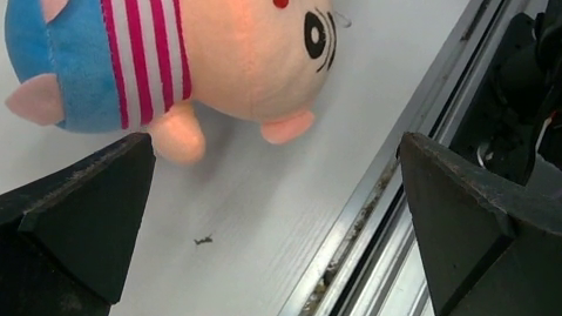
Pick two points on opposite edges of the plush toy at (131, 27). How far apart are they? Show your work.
Physical size ≈ 15.7 cm
Endpoints: (6, 36), (333, 14)
Apparent size = √((333 − 6)² + (36 − 14)²) = 328 px
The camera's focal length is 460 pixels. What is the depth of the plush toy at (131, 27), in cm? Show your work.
Depth = focal length × physical size ÷ apparent size = 460 × 15.7 ÷ 328 = 22.0 cm
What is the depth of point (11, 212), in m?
0.083
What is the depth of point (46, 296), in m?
0.086
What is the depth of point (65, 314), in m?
0.093
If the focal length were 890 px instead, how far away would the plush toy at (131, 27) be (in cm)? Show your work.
Depth = focal length × physical size ÷ apparent size = 890 × 15.7 ÷ 328 = 42.6 cm
